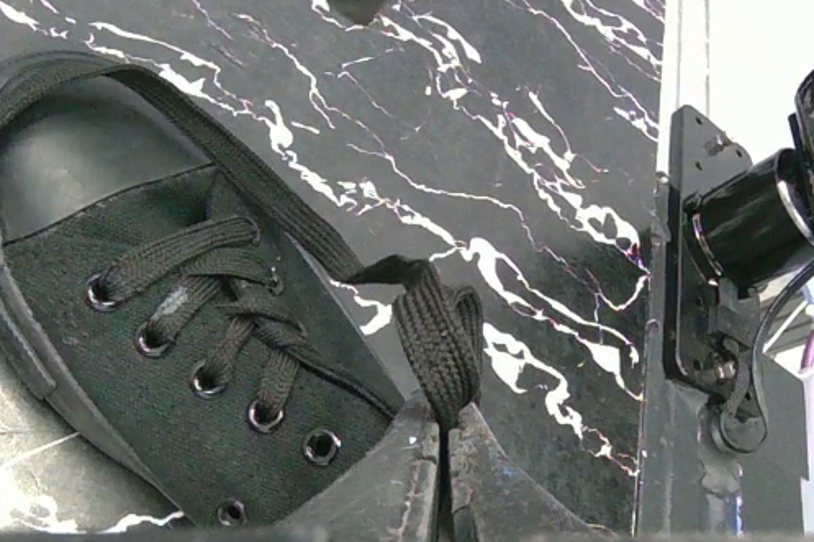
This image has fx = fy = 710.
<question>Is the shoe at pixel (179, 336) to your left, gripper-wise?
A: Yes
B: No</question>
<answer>A</answer>
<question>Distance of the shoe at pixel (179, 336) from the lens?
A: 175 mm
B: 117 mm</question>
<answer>A</answer>
